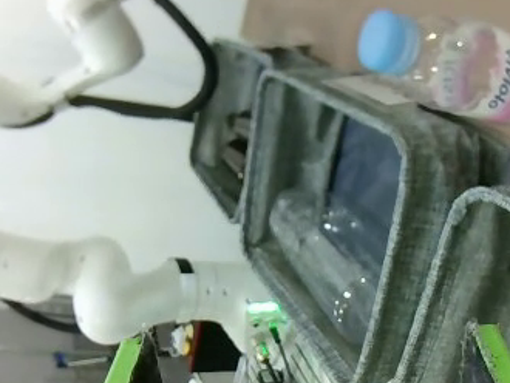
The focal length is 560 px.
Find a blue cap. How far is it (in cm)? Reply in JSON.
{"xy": [388, 36], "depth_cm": 27.4}
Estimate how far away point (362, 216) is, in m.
0.59
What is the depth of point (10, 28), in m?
1.28
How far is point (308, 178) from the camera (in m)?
0.67
